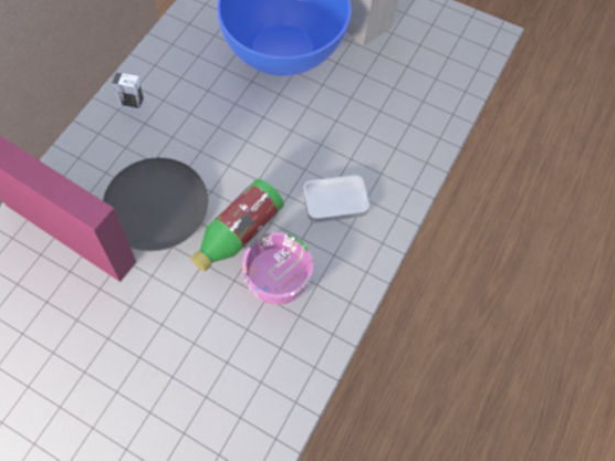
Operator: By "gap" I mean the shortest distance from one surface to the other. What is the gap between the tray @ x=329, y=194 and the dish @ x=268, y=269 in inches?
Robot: 2.2 in
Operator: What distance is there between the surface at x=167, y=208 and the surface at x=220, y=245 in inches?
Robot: 5.2 in
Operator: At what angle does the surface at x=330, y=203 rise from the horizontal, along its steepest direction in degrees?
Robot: 0 deg
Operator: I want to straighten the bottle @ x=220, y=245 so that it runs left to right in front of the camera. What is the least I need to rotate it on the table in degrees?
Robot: 50 deg
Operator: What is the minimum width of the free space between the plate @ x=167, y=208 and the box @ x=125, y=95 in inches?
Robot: 4.1 in
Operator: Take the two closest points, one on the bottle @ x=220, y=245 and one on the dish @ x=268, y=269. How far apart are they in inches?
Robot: 0.4 in
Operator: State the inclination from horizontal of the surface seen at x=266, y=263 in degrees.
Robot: 0 deg
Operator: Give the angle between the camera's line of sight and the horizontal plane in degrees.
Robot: 64 deg
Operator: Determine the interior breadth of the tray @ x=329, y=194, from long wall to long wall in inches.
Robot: 2.4 in
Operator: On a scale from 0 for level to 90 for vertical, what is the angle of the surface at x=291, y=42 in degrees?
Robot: 0 deg
